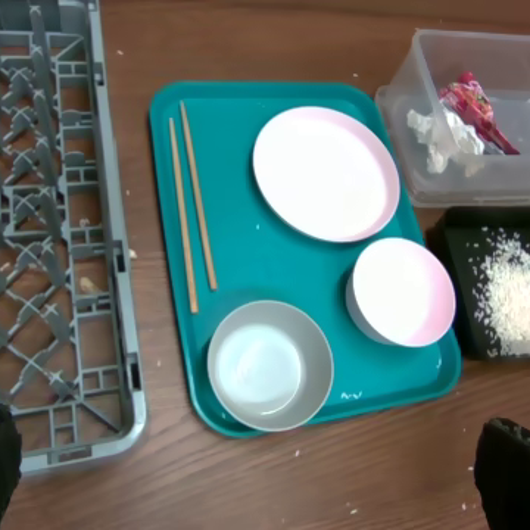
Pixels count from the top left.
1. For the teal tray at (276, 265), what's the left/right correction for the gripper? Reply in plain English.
The sideways correction needed to align the end effector with the teal tray at (276, 265) is 1 in right.
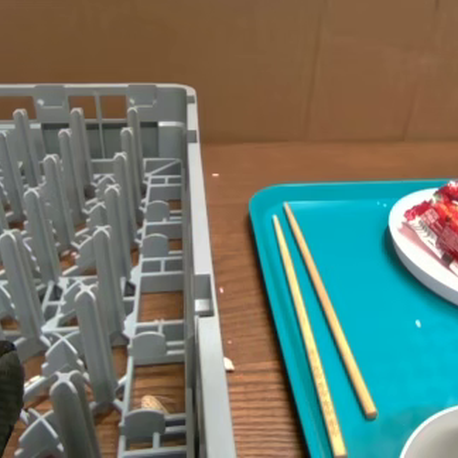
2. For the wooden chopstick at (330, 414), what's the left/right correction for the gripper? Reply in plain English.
The sideways correction needed to align the end effector with the wooden chopstick at (330, 414) is 2 in right.
